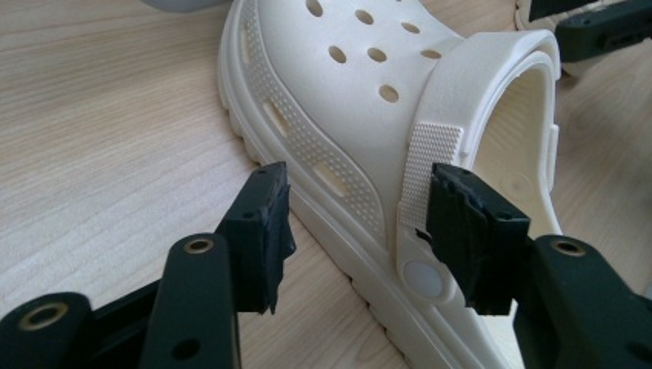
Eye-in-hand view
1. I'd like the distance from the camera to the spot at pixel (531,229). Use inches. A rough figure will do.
7 in
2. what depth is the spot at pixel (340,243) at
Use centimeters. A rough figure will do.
16 cm
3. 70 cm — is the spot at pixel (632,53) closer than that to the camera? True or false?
true
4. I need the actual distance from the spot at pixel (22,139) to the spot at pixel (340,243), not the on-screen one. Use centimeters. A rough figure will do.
14 cm
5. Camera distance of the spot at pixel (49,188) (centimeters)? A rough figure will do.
14 cm
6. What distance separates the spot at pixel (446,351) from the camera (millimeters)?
141 mm
